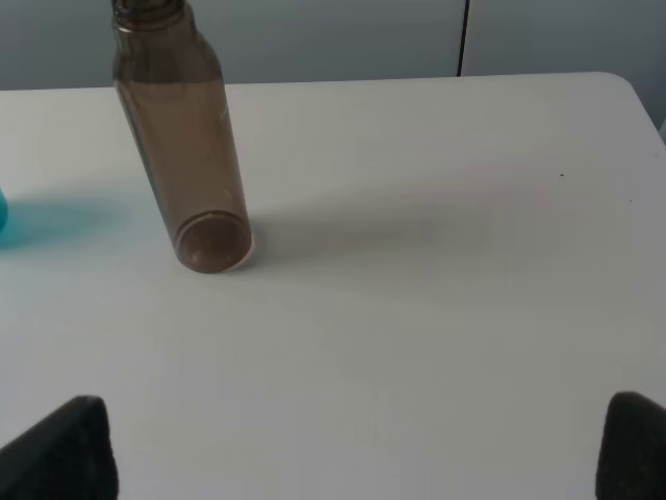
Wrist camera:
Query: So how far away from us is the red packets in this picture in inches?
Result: Not found.
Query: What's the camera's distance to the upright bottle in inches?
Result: 15.2
